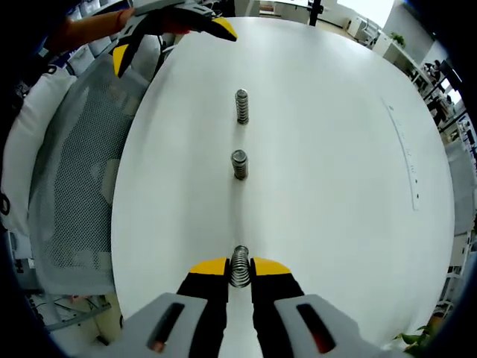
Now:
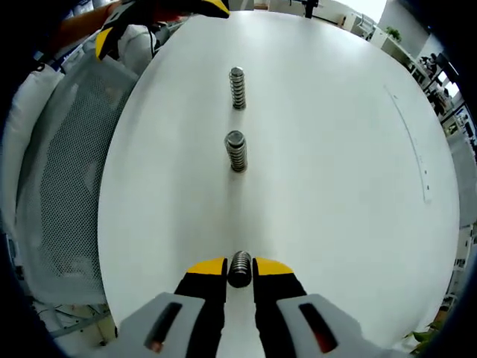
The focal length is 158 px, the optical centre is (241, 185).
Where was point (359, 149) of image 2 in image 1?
[352, 160]
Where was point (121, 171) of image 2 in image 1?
[134, 175]
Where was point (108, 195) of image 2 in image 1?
[121, 196]
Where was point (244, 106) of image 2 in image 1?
[248, 120]
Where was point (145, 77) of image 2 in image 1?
[155, 84]
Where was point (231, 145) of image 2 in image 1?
[235, 161]
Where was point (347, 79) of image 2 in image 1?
[346, 90]
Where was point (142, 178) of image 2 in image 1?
[155, 182]
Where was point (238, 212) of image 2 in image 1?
[240, 214]
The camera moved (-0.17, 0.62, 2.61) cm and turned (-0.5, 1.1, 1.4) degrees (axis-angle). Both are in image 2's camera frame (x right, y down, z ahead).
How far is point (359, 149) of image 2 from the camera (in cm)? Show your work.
Match in image 1: (352, 160)
Lens distortion: too large to triangulate
Depth by eye ≈ 16.4 cm
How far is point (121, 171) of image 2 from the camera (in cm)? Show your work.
Match in image 1: (134, 175)
Lens distortion: too large to triangulate
Depth by eye ≈ 16.8 cm
